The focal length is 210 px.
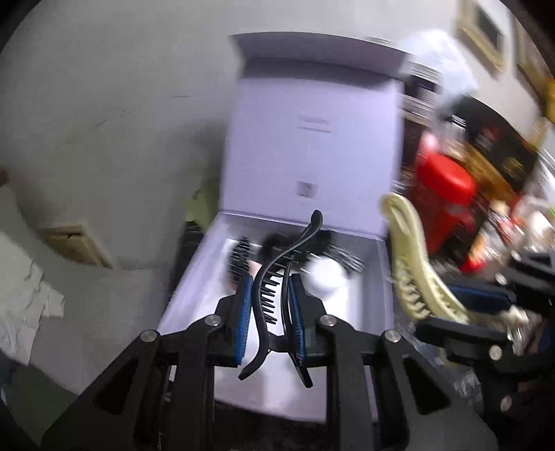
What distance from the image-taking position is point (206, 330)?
0.071 metres

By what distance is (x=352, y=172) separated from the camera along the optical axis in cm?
24.9

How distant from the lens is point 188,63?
28.1 centimetres

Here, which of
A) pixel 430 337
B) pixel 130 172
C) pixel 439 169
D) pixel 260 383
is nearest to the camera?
pixel 430 337

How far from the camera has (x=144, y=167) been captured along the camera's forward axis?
1.353ft

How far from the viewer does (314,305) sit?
91 millimetres

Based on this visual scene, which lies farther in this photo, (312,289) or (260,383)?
(312,289)

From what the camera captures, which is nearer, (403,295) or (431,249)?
(403,295)

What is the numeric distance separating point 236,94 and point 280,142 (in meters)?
0.097

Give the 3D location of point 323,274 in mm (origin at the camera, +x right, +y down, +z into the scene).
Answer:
(63, 63, 247)

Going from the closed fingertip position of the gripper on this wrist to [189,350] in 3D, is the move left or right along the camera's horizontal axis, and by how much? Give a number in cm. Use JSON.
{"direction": "left", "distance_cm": 2.8}

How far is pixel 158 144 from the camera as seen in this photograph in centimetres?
38.0

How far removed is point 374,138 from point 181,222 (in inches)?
19.11

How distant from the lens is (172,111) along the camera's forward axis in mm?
340

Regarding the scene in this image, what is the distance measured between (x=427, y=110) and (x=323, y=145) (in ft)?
0.550

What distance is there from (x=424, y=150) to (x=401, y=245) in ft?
0.883

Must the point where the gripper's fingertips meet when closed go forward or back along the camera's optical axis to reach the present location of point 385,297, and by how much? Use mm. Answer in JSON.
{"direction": "forward", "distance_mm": 69}

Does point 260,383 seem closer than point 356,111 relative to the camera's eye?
Yes

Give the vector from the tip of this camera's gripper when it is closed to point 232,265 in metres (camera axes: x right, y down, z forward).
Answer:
(-0.044, 0.014, 0.106)

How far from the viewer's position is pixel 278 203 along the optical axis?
278 mm

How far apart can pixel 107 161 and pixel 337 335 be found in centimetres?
55.4

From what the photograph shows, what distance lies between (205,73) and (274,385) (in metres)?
0.474

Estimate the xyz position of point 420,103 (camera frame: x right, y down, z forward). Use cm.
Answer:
(20.2, -16.0, 20.0)

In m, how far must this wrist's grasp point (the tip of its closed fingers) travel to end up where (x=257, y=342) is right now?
0.137

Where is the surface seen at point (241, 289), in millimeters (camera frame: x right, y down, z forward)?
(-14, 33, 102)

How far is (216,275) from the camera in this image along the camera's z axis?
28.2 centimetres

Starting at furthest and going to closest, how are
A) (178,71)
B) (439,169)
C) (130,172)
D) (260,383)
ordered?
(130,172) > (178,71) > (439,169) > (260,383)
